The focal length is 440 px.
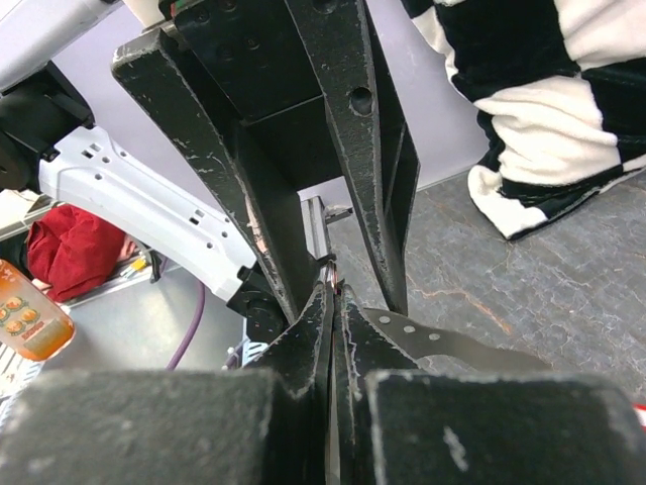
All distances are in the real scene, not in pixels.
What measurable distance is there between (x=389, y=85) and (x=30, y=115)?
329 mm

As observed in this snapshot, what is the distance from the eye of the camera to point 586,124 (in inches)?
18.50

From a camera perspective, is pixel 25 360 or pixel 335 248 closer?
pixel 335 248

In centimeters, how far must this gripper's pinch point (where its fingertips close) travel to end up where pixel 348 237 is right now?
48.8

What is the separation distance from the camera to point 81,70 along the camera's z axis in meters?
0.578

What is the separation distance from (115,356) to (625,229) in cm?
67.1

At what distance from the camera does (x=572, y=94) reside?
0.465m

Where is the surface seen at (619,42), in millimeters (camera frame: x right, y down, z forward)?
(296, -200, 422)

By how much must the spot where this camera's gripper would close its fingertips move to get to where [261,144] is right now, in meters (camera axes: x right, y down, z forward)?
(-0.030, -0.059, 0.038)

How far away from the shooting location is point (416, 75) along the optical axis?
63.5cm

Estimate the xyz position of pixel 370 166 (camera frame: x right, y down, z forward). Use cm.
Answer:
(1.7, -2.6, 15.1)

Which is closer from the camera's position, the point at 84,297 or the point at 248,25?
the point at 248,25

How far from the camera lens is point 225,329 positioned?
58.4cm

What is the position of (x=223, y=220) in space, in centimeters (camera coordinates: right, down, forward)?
(-9.4, -2.1, 41.9)

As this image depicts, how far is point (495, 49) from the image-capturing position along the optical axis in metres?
0.472

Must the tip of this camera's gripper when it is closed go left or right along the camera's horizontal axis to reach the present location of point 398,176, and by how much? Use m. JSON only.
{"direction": "right", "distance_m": 0.029}

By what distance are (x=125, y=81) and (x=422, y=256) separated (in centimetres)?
45.9

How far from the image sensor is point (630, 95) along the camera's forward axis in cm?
45.1

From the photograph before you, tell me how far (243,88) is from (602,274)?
1.416ft

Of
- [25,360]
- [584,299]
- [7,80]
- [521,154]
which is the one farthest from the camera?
[25,360]

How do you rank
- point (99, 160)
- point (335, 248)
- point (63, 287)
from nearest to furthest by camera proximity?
point (99, 160)
point (335, 248)
point (63, 287)

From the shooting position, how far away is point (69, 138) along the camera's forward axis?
0.373m

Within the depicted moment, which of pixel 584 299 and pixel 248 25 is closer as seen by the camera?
pixel 248 25

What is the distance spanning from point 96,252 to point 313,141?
2.356 ft

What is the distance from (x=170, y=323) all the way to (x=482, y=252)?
442 mm

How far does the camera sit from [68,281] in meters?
0.771

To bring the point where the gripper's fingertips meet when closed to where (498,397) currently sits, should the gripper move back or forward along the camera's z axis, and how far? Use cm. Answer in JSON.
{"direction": "back", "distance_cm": 11.8}
